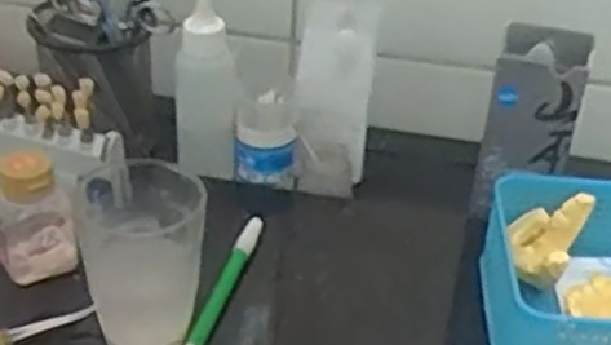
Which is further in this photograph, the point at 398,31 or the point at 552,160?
the point at 398,31

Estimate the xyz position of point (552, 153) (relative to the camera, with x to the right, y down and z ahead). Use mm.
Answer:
(158, -12, 645)

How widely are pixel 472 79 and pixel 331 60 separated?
129 mm

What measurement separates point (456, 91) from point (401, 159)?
0.066 meters

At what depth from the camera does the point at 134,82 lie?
0.791 metres

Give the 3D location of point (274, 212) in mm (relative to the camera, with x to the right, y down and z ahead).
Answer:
(-22, 28, 709)

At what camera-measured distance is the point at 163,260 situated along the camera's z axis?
53.8 centimetres

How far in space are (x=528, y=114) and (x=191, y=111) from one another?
0.228 m

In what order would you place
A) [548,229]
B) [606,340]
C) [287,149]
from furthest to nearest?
[287,149]
[548,229]
[606,340]

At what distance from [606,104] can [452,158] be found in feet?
0.395

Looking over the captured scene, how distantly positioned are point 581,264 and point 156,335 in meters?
0.266

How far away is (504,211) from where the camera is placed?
61.0 cm

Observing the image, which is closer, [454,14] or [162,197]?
[162,197]

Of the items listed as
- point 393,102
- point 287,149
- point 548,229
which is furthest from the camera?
point 393,102

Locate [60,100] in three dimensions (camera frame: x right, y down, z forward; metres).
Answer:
(-0.150, -0.044, 0.618)

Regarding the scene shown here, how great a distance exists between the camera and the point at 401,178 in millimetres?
753

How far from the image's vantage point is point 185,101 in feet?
2.275

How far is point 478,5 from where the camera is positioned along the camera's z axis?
0.750m

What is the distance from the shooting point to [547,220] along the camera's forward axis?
0.613 meters

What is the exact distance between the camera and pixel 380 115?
77.1 centimetres

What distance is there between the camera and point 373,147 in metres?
0.772

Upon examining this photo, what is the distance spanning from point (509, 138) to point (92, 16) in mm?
298

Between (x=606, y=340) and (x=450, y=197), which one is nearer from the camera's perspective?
(x=606, y=340)
